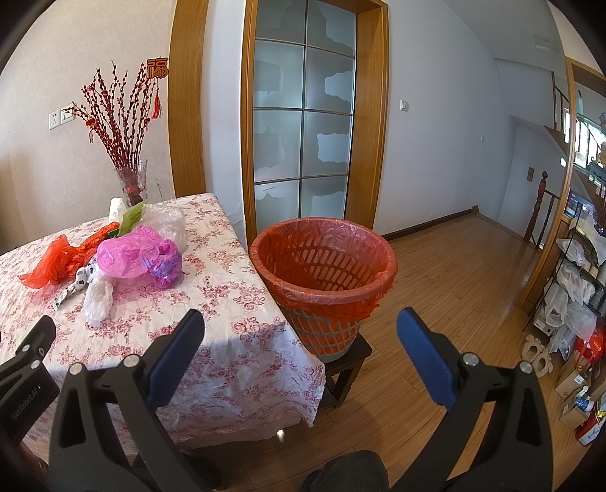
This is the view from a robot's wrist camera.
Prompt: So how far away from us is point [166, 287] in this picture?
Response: Around 31.0 cm.

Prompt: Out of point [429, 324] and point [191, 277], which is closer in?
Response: Point [191, 277].

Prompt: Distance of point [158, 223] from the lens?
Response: Around 37.2 cm.

